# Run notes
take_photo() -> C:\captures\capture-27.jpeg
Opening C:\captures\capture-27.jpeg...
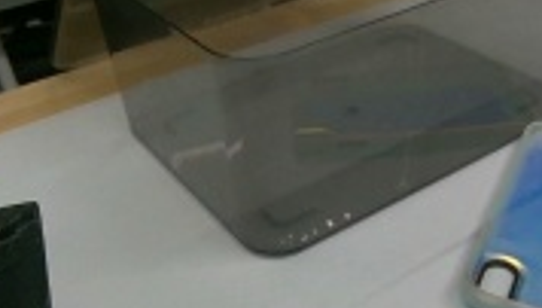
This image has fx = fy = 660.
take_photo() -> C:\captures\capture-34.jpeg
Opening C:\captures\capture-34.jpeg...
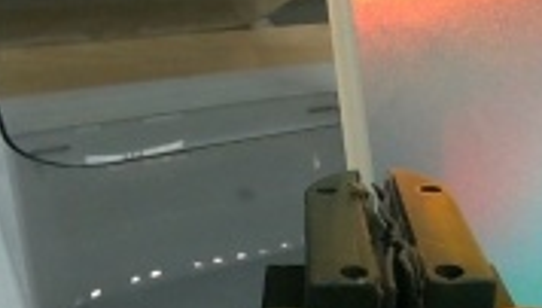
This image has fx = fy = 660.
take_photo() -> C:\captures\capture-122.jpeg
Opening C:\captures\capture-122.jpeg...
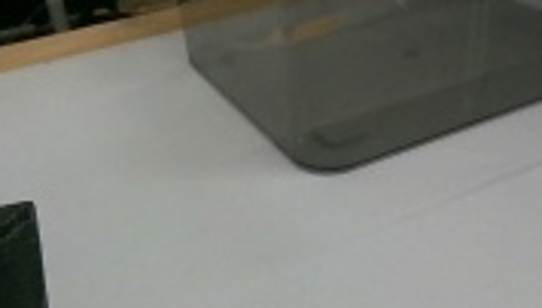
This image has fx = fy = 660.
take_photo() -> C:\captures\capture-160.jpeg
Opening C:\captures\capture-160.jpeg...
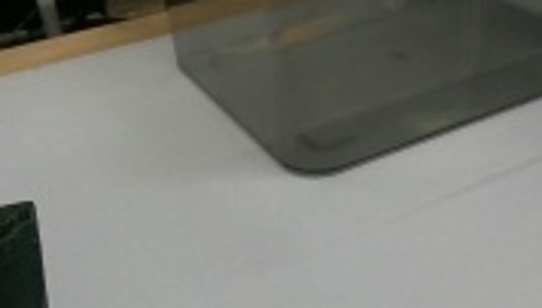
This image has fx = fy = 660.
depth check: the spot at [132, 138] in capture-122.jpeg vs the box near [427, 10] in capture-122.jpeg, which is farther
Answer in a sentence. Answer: Ranking the spot at [132, 138] in capture-122.jpeg and the box near [427, 10] in capture-122.jpeg by depth, the farther comes out as the spot at [132, 138] in capture-122.jpeg.
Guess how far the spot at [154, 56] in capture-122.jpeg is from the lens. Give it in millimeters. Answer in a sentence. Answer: By my estimate, the spot at [154, 56] in capture-122.jpeg is 418 mm from the camera.
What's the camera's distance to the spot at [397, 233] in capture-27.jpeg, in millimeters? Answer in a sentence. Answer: The scene depth at the spot at [397, 233] in capture-27.jpeg is 305 mm.
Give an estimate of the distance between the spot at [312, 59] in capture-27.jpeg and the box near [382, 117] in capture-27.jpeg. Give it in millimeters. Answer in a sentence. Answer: Taking depth into account, the spot at [312, 59] in capture-27.jpeg and the box near [382, 117] in capture-27.jpeg are 53 mm apart.
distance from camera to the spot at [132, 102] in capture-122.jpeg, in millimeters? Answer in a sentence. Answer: The spot at [132, 102] in capture-122.jpeg lies at roughly 368 mm from the camera.
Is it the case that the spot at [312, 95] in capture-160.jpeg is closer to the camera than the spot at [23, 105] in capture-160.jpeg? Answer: yes
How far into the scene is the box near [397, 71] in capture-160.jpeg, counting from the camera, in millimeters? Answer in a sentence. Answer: The box near [397, 71] in capture-160.jpeg is at a depth of 287 mm.
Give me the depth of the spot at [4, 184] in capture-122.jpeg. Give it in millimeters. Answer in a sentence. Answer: Relative to the camera, the spot at [4, 184] in capture-122.jpeg sits at a depth of 309 mm.
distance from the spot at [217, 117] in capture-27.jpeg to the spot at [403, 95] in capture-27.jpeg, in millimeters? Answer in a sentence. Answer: The vector from the spot at [217, 117] in capture-27.jpeg to the spot at [403, 95] in capture-27.jpeg has a length of 83 mm.
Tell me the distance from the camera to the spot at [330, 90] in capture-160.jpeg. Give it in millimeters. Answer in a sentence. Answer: Seen from the camera, the spot at [330, 90] in capture-160.jpeg lies at a depth of 275 mm.
